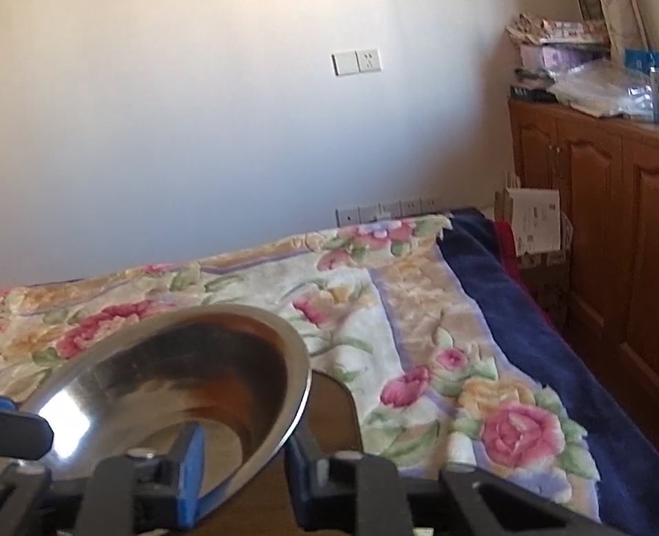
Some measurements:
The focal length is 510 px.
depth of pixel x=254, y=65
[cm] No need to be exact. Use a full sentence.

In camera coordinates, pixel x=254, y=65 has a depth of 179 centimetres.

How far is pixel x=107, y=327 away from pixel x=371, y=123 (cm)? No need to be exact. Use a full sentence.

Pixel x=107, y=327 and pixel x=371, y=123 sit about 130 centimetres from each other.

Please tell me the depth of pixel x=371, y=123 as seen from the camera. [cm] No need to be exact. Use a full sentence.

The range from the camera to pixel x=371, y=123 is 191 centimetres.

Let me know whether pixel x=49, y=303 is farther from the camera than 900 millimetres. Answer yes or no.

Yes

